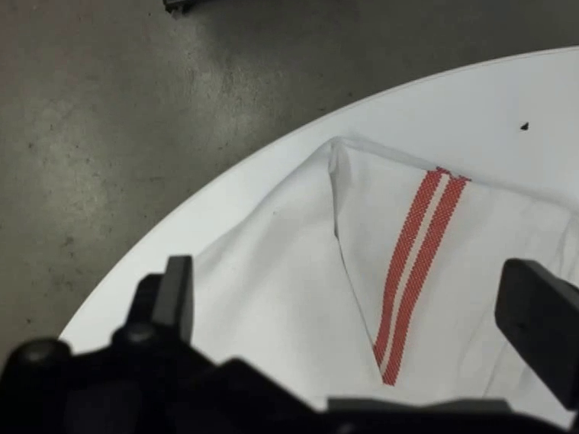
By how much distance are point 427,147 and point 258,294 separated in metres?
0.144

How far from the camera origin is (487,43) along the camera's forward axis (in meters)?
1.096

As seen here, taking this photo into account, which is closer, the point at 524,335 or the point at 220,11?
the point at 524,335

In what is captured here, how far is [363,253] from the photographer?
0.366 m

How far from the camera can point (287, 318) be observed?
37.9 centimetres

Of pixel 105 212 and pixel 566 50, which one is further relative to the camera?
pixel 105 212

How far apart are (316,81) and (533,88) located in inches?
31.08

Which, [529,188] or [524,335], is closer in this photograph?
[524,335]

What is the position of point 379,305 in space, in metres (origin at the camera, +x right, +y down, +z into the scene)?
(0.058, 0.058, 0.371)

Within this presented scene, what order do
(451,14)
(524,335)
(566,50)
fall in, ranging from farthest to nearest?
(451,14), (566,50), (524,335)

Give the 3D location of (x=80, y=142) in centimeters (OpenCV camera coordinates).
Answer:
(-43.6, -15.6, 113.2)

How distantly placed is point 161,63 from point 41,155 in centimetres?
31.9

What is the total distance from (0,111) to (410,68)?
0.837m

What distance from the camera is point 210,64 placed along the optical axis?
111.1 cm

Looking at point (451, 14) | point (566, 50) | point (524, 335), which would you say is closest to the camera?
point (524, 335)

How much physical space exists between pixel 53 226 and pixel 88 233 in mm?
78

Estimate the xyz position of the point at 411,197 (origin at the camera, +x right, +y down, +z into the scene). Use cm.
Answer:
(7.5, -1.2, 35.6)

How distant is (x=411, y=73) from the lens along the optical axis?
110.8 centimetres

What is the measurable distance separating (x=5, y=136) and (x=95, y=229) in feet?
0.889

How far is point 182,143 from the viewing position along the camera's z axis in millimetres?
1135

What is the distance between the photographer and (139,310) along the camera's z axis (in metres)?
0.123

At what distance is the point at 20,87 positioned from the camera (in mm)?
1110

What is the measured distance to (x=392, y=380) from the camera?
1.243ft
